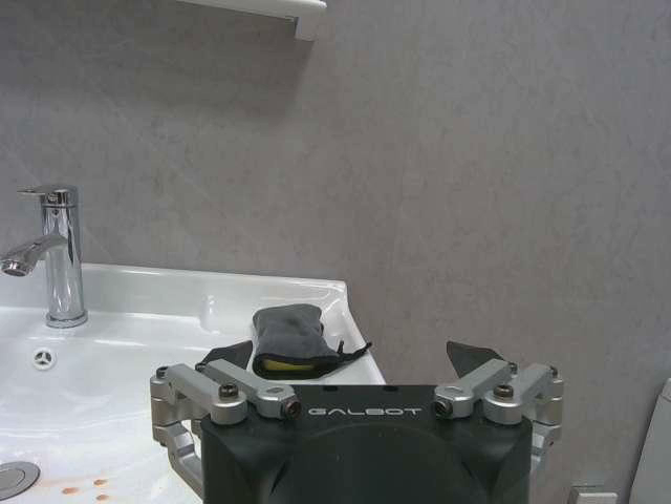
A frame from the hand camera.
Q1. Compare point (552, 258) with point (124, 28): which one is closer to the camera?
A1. Point (124, 28).

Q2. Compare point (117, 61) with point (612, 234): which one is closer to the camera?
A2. Point (117, 61).

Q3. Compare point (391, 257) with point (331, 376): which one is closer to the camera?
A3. Point (331, 376).

